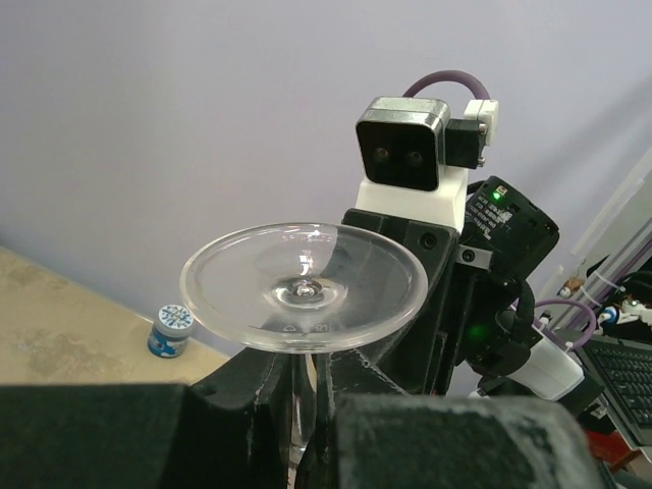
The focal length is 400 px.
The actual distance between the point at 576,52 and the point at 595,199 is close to 22.6 centimetres.
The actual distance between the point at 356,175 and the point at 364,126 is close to 44.7 centimetres.
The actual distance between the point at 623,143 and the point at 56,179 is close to 93.7 centimetres.
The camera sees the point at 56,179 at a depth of 69.5 centimetres.
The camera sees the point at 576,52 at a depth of 55.0 centimetres.
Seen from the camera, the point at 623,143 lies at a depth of 59.3 centimetres.
